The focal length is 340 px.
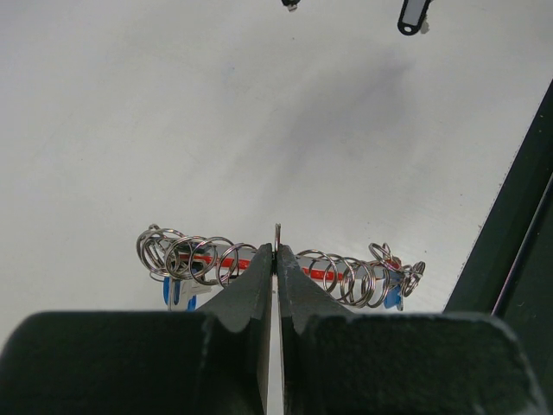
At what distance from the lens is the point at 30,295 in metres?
0.328

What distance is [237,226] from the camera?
0.322 meters

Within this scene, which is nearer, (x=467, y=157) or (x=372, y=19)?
(x=467, y=157)

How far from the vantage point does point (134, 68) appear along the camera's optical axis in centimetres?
41.2

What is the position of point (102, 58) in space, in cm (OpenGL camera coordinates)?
(-22.4, 19.7, -42.7)

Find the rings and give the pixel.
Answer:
(197, 258)

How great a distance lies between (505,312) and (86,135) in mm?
449

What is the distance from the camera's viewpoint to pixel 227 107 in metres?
0.371

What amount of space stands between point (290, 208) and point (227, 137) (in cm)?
10.7

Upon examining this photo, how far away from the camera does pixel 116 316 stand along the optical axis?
34mm

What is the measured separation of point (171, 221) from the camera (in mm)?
333

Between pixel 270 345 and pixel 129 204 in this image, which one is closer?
pixel 270 345

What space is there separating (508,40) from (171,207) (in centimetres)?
39.0

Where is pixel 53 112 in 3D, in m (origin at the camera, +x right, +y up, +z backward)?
(-0.274, 0.121, -0.406)

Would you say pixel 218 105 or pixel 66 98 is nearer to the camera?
pixel 218 105

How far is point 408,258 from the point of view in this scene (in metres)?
0.290

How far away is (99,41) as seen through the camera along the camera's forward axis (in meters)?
0.439

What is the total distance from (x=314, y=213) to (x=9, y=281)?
0.312m
